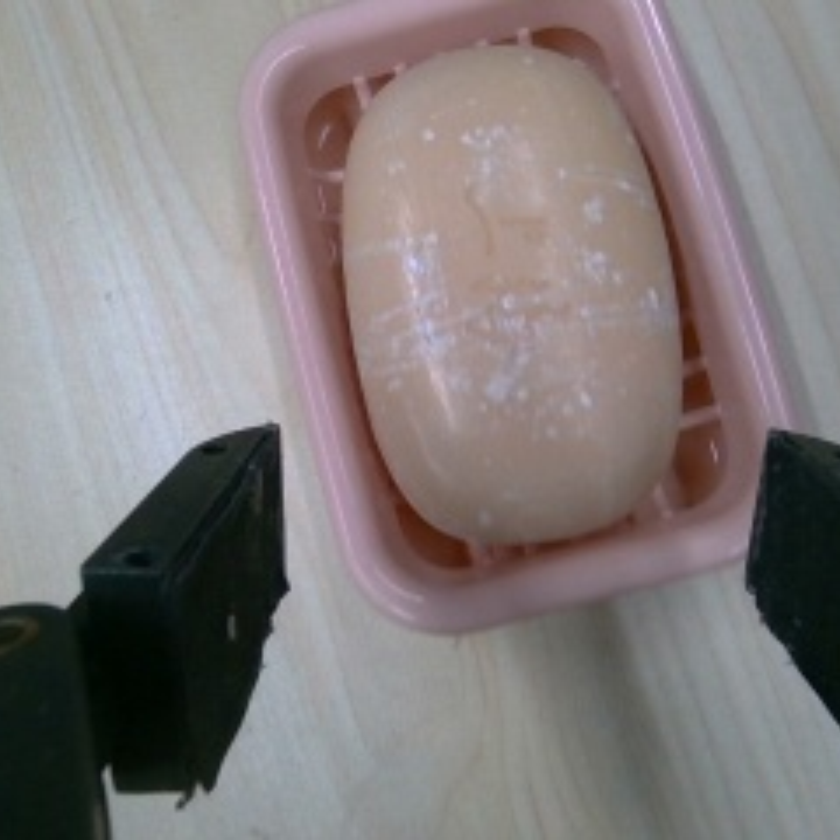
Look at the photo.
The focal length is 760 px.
Prompt: How far off is the soap bar from whoever took this picture, in centimetres? Roughly is fine.
Response: 13 centimetres

Prompt: From end to end, how long is the soap bar, in centimetres? Roughly is fine.
Response: 9 centimetres

Prompt: How wide is the soap bar, for grasping purposes, in centimetres? Roughly is fine.
Response: 6 centimetres

